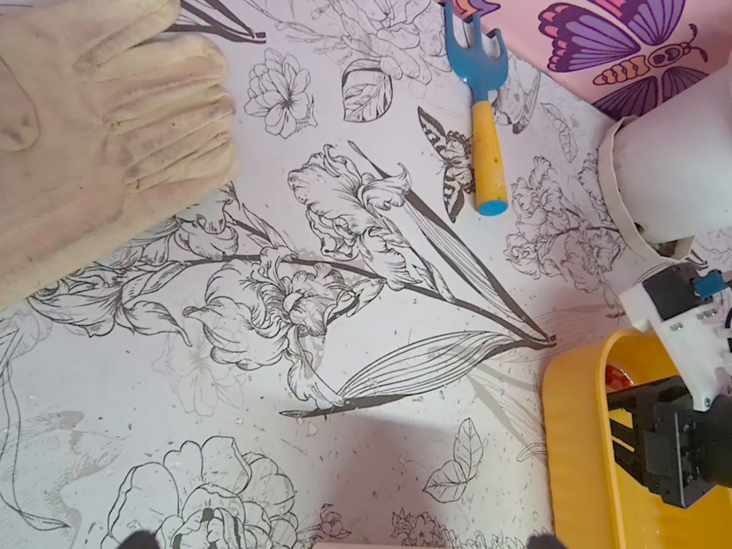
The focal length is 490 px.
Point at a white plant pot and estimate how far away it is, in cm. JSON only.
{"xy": [700, 177], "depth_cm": 45.8}
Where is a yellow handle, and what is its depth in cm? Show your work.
Position in the image: (493, 195)
Opposite edges: (484, 100), (493, 215)
Apparent span = √((493 - 484)² + (215 - 100)²) = 115 px
Physical span ≈ 10.2 cm
Depth = focal length · physical span / apparent span = 490 · 10.2 / 115 = 43.5 cm
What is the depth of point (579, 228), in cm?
48.7
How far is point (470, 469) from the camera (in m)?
0.35
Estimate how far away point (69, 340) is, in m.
0.25
